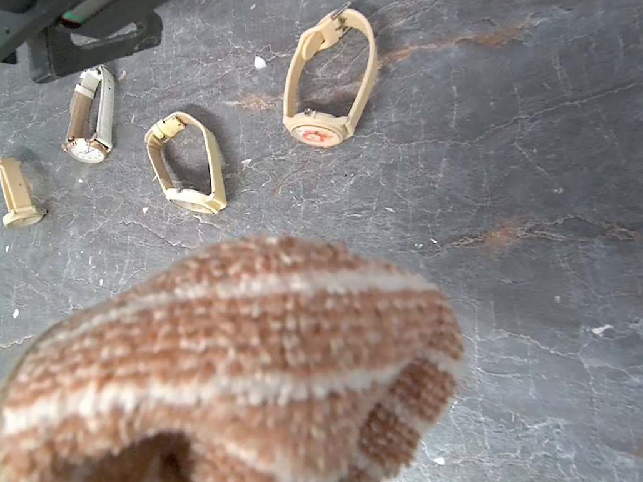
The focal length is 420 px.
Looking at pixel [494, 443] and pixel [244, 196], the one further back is pixel [244, 196].
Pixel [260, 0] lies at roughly 0.30 m from the camera.
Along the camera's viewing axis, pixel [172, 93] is 0.31 m out.
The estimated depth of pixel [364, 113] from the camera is 0.27 m.
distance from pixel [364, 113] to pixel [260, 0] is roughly 0.11 m
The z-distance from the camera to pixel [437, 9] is 0.27 m.
